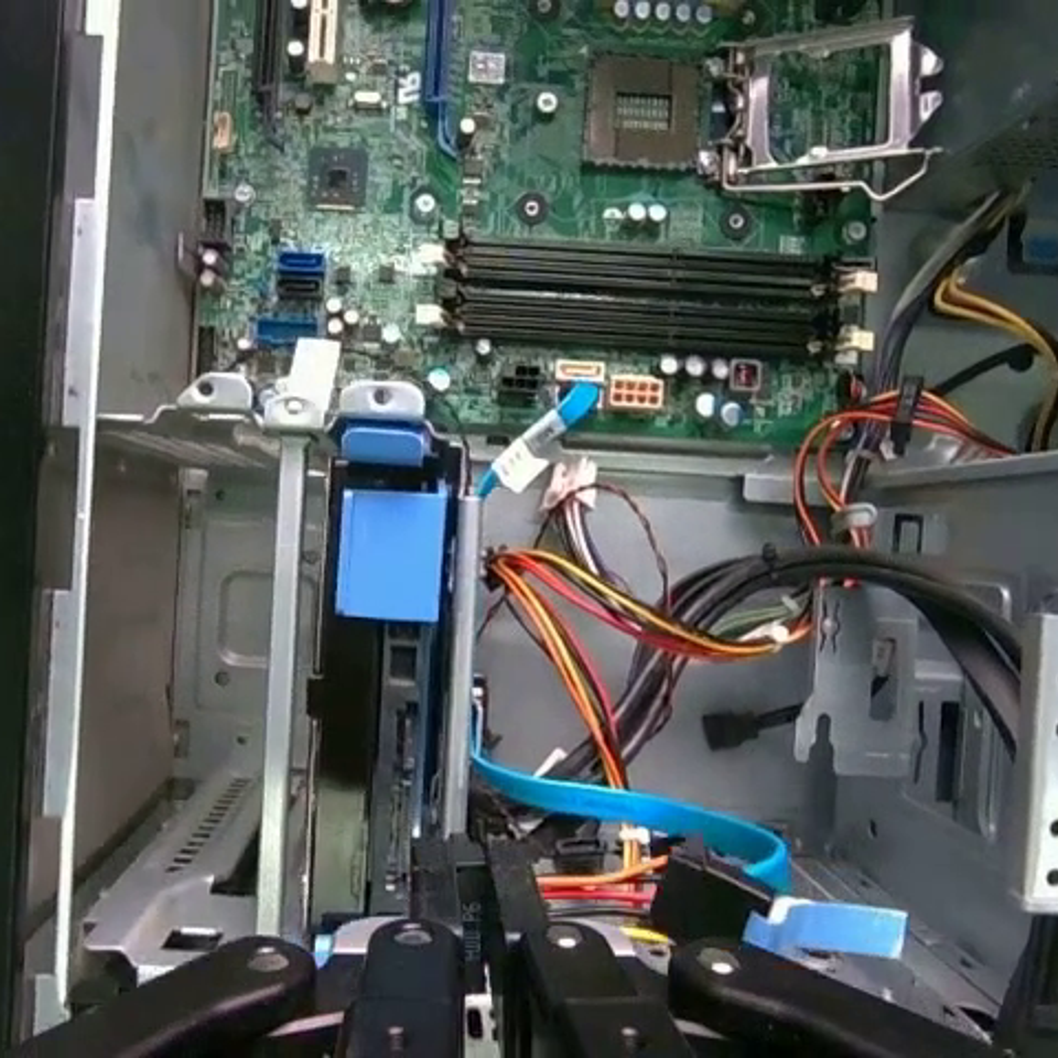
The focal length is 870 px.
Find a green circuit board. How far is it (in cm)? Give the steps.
Position in the image: (525, 76)
Edge pixels: (216, 201), (870, 226)
Span in pixels = √((870 − 216)² + (226 − 201)²) = 654 px
Real span ≈ 24.0 cm
Depth = focal length × real span ÷ span in pixels = 870 × 24.0 ÷ 654 = 31.9 cm
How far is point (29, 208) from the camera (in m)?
0.164
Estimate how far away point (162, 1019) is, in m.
0.092
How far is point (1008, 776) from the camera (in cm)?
23.3
